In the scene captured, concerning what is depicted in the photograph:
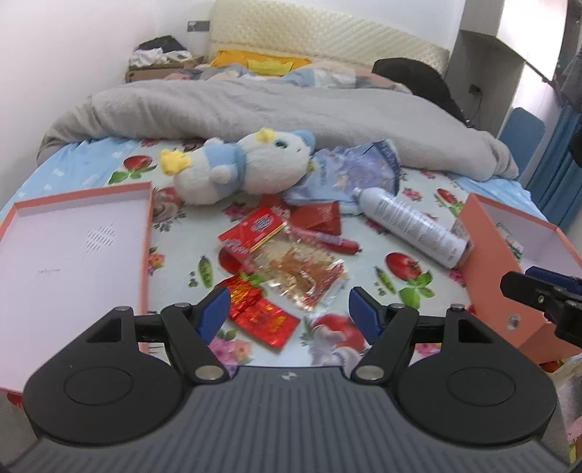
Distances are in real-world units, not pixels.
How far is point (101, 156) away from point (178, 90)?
274mm

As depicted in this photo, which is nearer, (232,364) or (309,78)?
(232,364)

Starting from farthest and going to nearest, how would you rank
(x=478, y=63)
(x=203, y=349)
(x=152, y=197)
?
(x=478, y=63) > (x=152, y=197) > (x=203, y=349)

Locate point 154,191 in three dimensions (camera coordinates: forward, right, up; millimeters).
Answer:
(453, -249, 66)

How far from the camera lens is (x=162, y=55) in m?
1.366

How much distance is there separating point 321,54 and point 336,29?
23.3 centimetres

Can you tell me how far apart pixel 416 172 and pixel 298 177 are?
0.451 metres

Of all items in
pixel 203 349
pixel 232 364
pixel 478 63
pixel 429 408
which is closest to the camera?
pixel 429 408

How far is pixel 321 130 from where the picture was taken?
2.066 feet

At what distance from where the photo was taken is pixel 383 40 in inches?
61.12

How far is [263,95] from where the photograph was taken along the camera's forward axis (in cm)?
72.4

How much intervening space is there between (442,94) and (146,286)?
140.5 cm

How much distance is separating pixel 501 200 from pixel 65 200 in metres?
1.163

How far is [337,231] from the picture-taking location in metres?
0.440

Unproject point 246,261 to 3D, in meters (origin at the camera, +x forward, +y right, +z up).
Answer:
(0.351, -0.058, -0.044)

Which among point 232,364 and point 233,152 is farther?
point 233,152

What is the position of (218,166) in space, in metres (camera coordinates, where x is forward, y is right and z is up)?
(0.384, -0.106, 0.090)

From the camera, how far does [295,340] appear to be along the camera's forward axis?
0.287 m

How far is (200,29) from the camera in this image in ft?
5.115

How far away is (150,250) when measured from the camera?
1.141 ft

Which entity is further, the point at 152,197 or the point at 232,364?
the point at 152,197

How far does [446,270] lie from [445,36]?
2.172 metres

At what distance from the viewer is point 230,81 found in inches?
29.63
